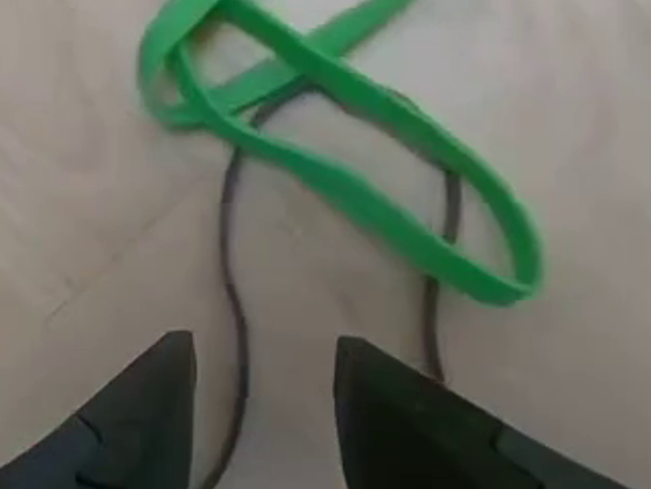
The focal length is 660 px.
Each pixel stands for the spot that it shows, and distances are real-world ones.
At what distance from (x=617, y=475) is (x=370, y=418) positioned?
65mm

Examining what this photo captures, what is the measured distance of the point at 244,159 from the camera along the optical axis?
12.2 cm

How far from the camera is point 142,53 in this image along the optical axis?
118mm

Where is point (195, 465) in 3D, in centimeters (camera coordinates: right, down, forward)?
(-2.5, 4.3, 12.6)

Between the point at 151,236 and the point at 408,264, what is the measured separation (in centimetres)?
4.8

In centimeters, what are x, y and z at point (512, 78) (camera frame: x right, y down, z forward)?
(3.2, -2.9, 12.4)

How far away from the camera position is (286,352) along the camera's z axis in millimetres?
125

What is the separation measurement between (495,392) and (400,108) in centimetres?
5.5

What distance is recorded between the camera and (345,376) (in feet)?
0.328

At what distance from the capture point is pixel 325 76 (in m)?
0.120

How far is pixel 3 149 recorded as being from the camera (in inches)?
4.68

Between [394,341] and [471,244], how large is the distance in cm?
2.2

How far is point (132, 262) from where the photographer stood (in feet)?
0.400

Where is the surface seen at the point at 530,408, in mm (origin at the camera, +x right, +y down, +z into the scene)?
(36, 30, 129)

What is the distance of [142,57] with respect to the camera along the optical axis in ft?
0.389

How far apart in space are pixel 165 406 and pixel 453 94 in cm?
7.8

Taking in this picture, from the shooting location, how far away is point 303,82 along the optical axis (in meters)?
0.120

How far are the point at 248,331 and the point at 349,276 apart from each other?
0.022 metres
